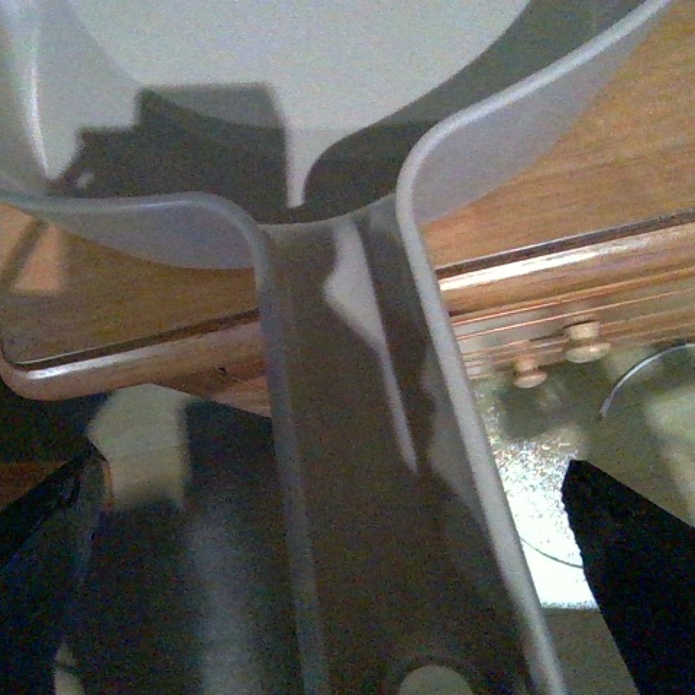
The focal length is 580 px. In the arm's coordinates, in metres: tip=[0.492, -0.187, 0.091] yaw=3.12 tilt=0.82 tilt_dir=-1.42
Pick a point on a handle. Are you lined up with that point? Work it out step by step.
Handle: at (368, 494)
Spot straight below the gripper: (330, 477)
Offset right in the image ≈ 0.006 m
Offset up in the image ≈ -0.003 m
Image right, in the arm's axes = (cos(yaw), sin(yaw)) = (cos(3.12), sin(3.12)) = (-1.000, 0.022)
Image up, in the arm's axes = (-sin(yaw), cos(yaw)) = (-0.022, -1.000)
Move = offset right × image right + offset up × image up = 0.006 × (-1.000, 0.022) + (-0.003) × (-0.022, -1.000) = (-0.006, 0.003) m
Target = tip + move = (0.492, -0.187) + (-0.006, 0.003) = (0.486, -0.184) m
Distance to move = √((-0.006)² + 0.003²) = 0.007 m
Lined up (within 0.02 m)? 0.007 < 0.02, so yes
